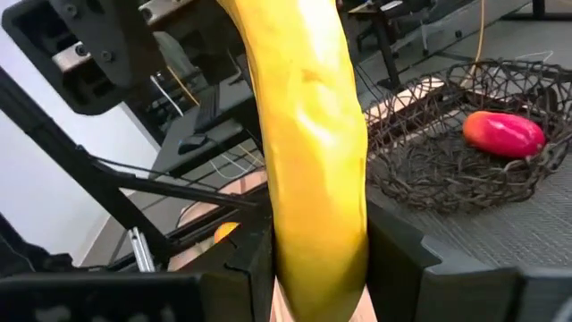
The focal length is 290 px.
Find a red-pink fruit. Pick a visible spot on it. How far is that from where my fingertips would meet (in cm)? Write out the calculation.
Where the fingertips would meet: at (319, 210), depth: about 10.9 cm
Red-pink fruit: at (502, 133), depth: about 41.2 cm
Ahead = object depth - fingertip depth = 41.2 - 10.9 = 30.3 cm
Right of the fingertips: about 29.3 cm
Down from the fingertips: about -5.7 cm
Total distance = sqrt(ahead^2 + right^2 + down^2) = sqrt(30.3^2 + 29.3^2 + (-5.7)^2) = 42.5 cm
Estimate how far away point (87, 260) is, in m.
2.803
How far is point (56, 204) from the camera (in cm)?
263.4
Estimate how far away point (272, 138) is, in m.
0.083
